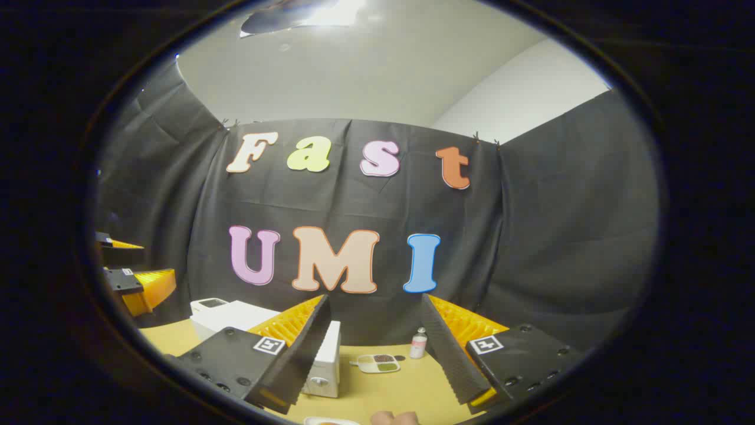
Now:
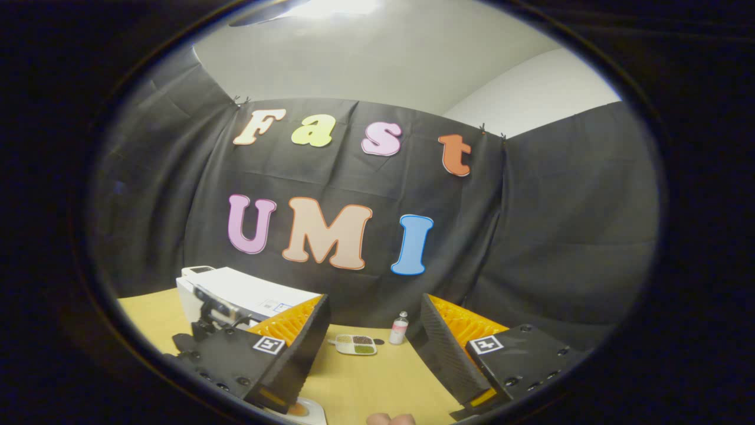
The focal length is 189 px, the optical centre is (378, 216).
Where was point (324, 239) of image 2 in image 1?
[333, 267]
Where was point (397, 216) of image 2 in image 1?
[404, 237]
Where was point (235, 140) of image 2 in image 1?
[228, 168]
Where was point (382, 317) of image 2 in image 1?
[399, 334]
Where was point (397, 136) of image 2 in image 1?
[395, 154]
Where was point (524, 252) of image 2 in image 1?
[531, 258]
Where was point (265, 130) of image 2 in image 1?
[258, 156]
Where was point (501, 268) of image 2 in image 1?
[510, 275]
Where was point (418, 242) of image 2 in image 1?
[427, 260]
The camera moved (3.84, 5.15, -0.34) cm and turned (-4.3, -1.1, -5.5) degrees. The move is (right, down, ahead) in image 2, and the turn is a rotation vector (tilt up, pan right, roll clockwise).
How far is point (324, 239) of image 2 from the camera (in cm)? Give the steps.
Same point in image 1: (333, 267)
Lens distortion: too large to triangulate
Depth: about 76.9 cm
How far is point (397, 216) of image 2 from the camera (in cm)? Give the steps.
Same point in image 1: (404, 237)
Lens distortion: small
Corrected for the turn = (404, 237) rotated by (4.3, 1.1, 5.5) degrees = (406, 225)
Shift in x = 406 - 397 = 9 px, too small to triangulate
Depth: about 83.1 cm
